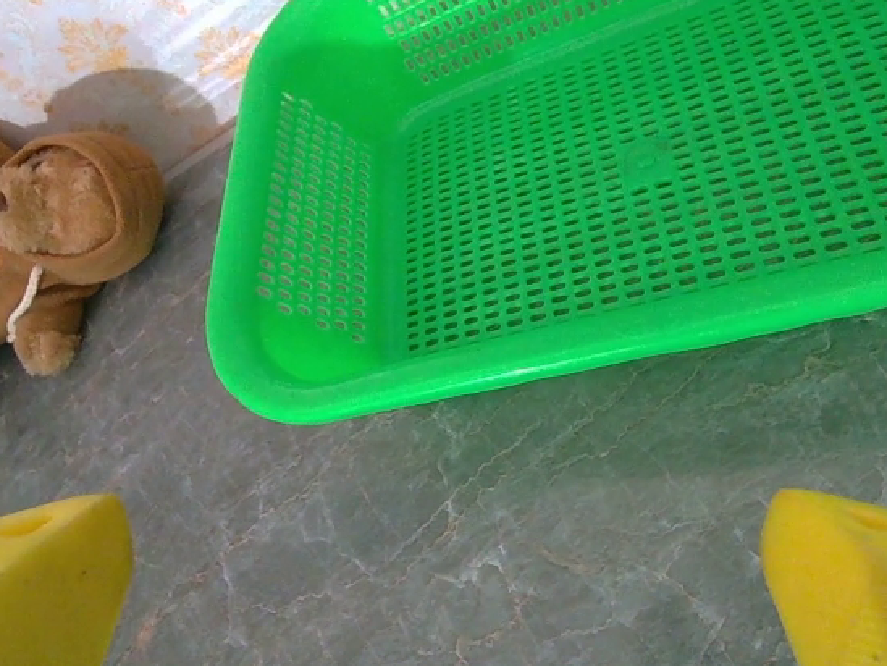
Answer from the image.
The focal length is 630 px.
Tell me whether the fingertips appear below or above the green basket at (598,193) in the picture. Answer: below
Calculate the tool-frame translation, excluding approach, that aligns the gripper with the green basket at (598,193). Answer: 78 mm right, 26 mm down
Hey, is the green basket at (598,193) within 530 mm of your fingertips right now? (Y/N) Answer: Y
